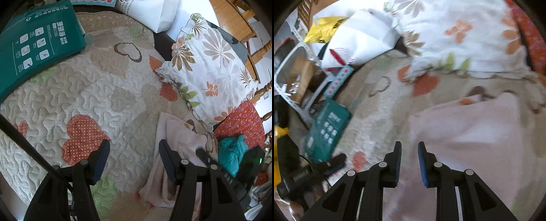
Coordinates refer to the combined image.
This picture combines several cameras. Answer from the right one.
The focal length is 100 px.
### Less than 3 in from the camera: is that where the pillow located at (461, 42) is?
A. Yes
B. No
B

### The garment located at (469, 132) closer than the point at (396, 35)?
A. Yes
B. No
A

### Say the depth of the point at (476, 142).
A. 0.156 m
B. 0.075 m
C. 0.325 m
A

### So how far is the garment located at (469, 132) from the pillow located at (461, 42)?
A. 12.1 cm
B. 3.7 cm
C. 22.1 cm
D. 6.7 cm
C

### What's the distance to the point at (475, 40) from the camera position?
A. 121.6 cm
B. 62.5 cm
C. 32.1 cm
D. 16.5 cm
D

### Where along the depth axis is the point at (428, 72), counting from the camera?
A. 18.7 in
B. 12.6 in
B

